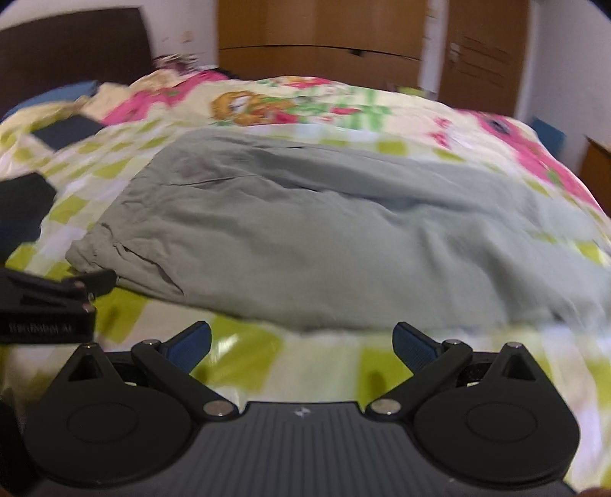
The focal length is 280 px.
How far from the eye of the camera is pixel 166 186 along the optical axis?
0.32 meters

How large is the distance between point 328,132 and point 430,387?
546 mm

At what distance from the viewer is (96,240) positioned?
23.1 centimetres

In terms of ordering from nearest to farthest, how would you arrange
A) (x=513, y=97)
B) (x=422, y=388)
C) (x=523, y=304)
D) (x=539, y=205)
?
1. (x=422, y=388)
2. (x=523, y=304)
3. (x=539, y=205)
4. (x=513, y=97)

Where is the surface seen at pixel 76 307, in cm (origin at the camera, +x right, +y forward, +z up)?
(-10.8, 10.3, -2.6)

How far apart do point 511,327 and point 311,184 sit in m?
0.26

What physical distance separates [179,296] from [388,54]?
2.19 m

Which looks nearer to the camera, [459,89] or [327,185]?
[327,185]

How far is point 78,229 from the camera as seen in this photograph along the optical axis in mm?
274

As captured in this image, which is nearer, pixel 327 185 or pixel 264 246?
pixel 264 246

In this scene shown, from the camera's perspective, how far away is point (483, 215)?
11.66 inches

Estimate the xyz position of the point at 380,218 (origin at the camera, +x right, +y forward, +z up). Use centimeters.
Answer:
(8.7, 30.1, 3.9)

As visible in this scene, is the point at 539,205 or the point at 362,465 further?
the point at 539,205

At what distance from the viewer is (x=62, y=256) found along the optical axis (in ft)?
0.78

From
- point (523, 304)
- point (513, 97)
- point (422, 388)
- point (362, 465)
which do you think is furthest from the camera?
point (513, 97)

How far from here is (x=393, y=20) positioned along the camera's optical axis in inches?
56.28

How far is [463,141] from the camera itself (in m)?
0.54

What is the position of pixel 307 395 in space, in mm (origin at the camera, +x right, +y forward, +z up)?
(4, 153, -84)

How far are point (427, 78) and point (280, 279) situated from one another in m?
2.66

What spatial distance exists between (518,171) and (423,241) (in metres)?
0.43

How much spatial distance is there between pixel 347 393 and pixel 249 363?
65 mm

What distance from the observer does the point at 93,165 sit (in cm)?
41.2

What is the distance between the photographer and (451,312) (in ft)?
0.68
